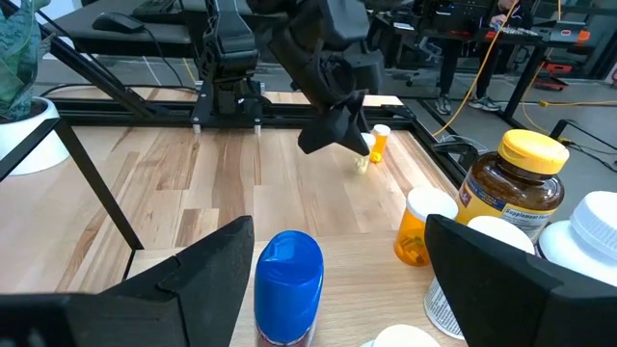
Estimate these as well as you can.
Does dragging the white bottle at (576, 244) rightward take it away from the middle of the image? yes
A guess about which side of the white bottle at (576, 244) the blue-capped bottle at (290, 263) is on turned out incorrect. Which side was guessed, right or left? right
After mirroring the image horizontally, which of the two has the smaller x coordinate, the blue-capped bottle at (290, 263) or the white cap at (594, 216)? the white cap
